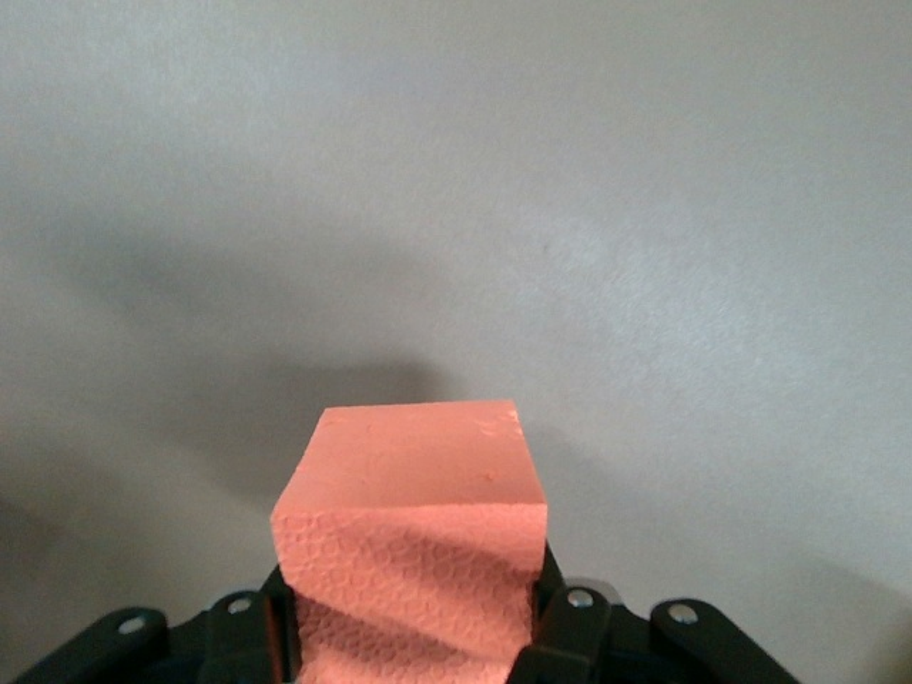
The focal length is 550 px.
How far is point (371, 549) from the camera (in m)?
0.121
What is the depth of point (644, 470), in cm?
23.2
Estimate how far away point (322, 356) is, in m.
0.224
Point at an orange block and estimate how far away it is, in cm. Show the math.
Position in the image: (409, 516)
Opposite edges: (277, 547), (545, 539)
Size in pixels = √((545 - 277)² + (547 - 539)²) = 268 px
Actual size ≈ 5.9 cm
Distance from the camera = focal length × actual size / size in pixels = 550 × 5.9 / 268 = 12.1 cm
